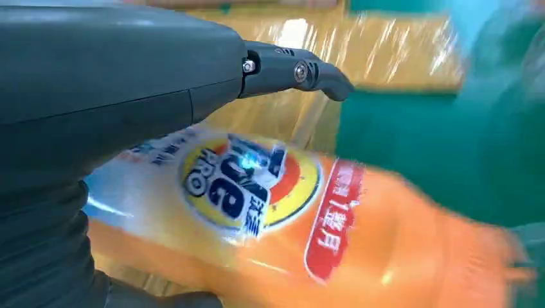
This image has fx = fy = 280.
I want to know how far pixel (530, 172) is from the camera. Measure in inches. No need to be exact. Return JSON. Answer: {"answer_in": 8}
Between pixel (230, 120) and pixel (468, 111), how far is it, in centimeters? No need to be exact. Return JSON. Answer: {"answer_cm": 21}
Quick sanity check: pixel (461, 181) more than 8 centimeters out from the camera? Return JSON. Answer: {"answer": true}
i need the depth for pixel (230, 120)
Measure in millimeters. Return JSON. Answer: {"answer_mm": 262}
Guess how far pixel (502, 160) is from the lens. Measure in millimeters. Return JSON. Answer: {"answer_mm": 208}
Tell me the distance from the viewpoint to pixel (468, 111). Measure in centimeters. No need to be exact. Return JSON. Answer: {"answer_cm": 24}
